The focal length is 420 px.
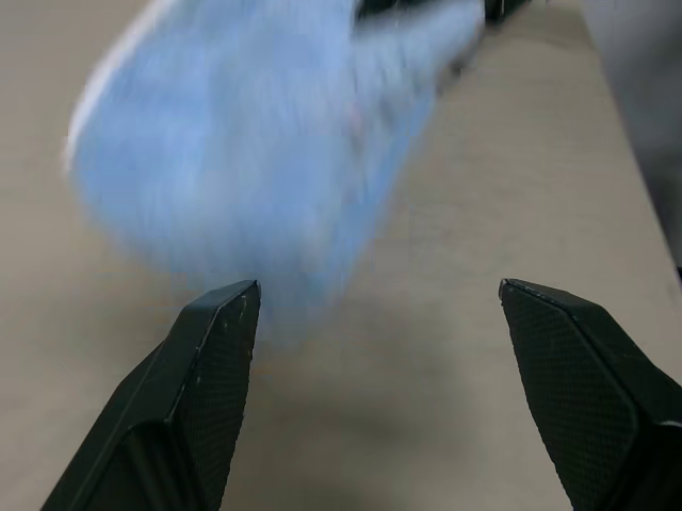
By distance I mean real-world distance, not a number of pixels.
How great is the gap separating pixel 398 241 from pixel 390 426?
0.079 meters

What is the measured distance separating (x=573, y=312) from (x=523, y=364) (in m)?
0.023

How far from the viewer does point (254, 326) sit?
0.099 metres

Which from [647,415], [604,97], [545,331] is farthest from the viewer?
[604,97]

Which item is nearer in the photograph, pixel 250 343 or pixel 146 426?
pixel 146 426

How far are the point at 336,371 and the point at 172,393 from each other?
7.8cm

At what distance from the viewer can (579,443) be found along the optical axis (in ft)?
0.234

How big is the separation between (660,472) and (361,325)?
95 mm

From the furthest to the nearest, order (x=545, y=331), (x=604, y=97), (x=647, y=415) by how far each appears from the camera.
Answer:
1. (x=604, y=97)
2. (x=545, y=331)
3. (x=647, y=415)

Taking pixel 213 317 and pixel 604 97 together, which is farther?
pixel 604 97

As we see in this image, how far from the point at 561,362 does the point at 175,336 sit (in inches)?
2.72

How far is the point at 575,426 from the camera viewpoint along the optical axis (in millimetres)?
72

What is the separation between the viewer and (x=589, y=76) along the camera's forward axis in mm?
290

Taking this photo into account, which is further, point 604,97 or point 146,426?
point 604,97

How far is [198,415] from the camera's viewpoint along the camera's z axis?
0.215 ft

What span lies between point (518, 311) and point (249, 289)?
62 millimetres

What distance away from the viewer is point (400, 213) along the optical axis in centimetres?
18.5

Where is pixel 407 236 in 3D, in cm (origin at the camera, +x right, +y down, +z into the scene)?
(2.8, -0.9, 17.7)

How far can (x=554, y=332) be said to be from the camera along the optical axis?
7.9 cm

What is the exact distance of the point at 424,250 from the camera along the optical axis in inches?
6.90

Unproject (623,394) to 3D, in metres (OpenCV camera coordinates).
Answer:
(0.041, 0.020, 0.061)

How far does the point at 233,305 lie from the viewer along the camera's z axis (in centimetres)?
8.5

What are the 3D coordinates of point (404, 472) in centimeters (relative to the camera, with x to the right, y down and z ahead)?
(1.6, 5.3, 10.3)
